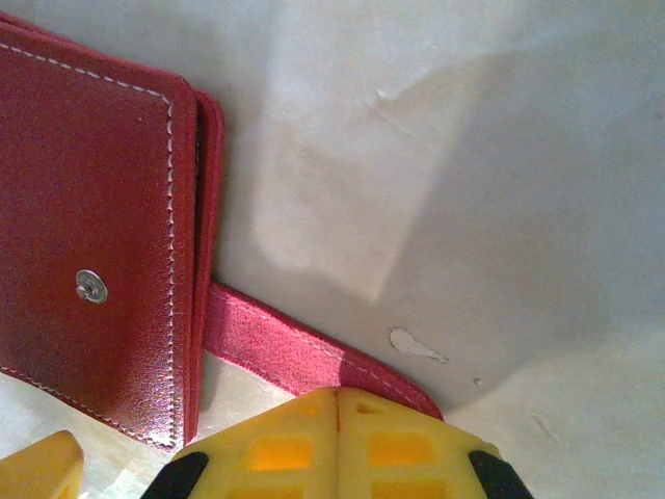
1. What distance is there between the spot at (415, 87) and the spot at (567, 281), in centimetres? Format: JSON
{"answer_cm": 4}
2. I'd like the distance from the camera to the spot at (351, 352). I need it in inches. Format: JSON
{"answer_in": 3}
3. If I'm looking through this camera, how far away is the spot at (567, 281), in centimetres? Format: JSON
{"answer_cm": 6}
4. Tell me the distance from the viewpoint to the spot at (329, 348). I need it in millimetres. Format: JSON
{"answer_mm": 88}
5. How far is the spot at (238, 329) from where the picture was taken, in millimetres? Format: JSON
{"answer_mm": 98}
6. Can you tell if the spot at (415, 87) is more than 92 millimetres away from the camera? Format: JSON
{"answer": false}
